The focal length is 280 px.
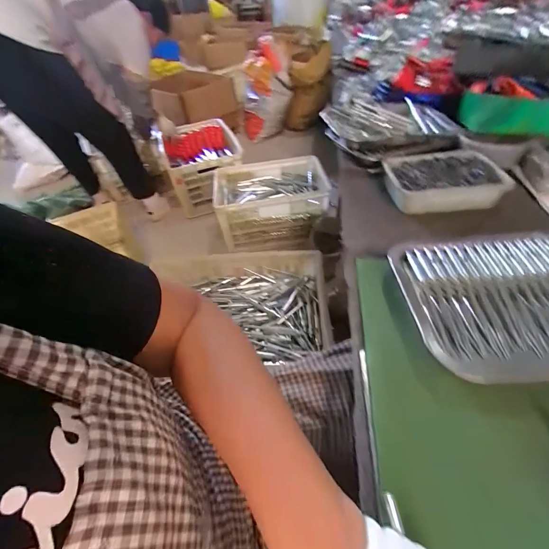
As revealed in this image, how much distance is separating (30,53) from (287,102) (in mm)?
1230

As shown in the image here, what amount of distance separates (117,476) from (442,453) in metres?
0.295

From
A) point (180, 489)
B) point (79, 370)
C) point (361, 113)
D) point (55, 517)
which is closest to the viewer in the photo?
point (55, 517)

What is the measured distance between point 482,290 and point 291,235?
0.931 meters

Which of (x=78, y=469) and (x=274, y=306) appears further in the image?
(x=274, y=306)

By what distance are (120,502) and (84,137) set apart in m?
1.486

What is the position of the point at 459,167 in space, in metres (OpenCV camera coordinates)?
(0.319, -0.185, 0.489)

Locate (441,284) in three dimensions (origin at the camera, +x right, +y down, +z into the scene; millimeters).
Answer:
(202, 12, 343)

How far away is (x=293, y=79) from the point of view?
1709mm

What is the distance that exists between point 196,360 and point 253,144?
212.2cm

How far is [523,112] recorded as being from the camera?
20.60 inches

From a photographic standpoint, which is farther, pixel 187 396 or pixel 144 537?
pixel 187 396

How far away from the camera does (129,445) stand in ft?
0.509

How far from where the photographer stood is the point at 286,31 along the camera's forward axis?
1.831 metres

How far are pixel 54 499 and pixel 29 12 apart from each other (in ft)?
3.762

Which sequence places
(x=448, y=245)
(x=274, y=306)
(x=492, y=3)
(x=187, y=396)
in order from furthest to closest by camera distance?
1. (x=492, y=3)
2. (x=274, y=306)
3. (x=448, y=245)
4. (x=187, y=396)

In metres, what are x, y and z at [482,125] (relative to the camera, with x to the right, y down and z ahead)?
(0.419, -0.299, 0.569)

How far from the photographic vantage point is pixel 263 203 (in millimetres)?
1105

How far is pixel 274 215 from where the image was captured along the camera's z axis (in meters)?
1.155

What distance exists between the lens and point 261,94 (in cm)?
174.0

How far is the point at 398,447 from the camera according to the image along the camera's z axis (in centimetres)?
30.2

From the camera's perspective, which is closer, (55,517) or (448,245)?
(55,517)

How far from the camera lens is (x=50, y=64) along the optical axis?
104.5 centimetres
